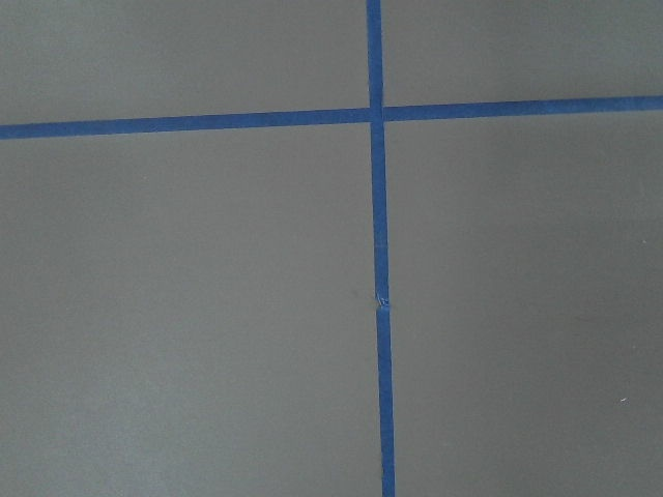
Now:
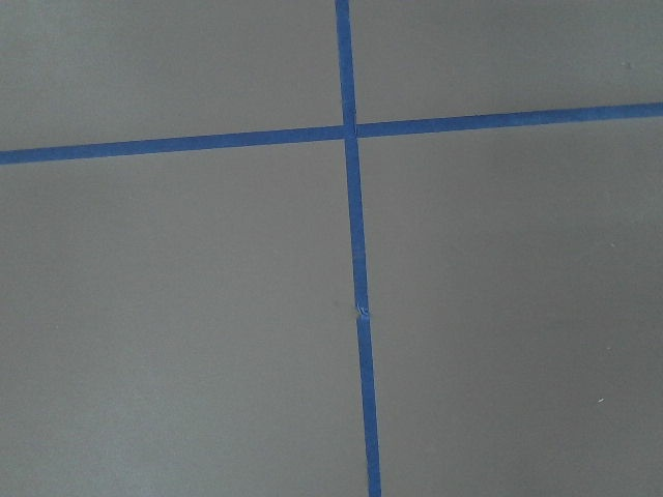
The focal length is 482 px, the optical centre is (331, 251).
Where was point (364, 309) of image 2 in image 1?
[384, 299]
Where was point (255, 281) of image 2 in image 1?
[272, 267]
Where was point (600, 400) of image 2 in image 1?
[622, 399]
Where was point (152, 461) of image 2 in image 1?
[162, 447]
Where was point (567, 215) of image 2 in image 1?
[598, 209]
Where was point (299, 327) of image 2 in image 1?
[317, 316]
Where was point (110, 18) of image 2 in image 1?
out of view
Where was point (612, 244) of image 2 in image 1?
[644, 241]
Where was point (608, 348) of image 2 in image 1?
[634, 347]
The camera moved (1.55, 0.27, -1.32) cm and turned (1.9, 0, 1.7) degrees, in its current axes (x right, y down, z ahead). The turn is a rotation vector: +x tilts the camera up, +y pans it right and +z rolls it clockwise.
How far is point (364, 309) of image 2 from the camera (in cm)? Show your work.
Match in image 1: (384, 299)
Lens distortion: small
Without the rotation = (384, 299) rotated by (-1.9, 0, -1.7) degrees = (386, 314)
Shift in x = 386 - 364 = 22 px
Pixels from centre = 386 - 331 = 55 px
Depth = (focal length * move right - pixels from centre * move ahead) / shift = (482 * 1.55 - 55 * (-1.32)) / 22 = (747.1 - (-72.6)) / 22 = 819.7 / 22 = 37.3 cm
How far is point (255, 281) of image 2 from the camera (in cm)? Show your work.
Match in image 1: (272, 267)
Lens distortion: small
Without the rotation = (272, 267) rotated by (-1.9, 0, -1.7) degrees = (273, 285)
Shift in x = 273 - 255 = 18 px
Pixels from centre = 273 - 331 = -58 px
Depth = (focal length * move right - pixels from centre * move ahead) / shift = (482 * 1.55 - (-58) * (-1.32)) / 18 = (747.1 - 76.56) / 18 = 670.54 / 18 = 37.3 cm
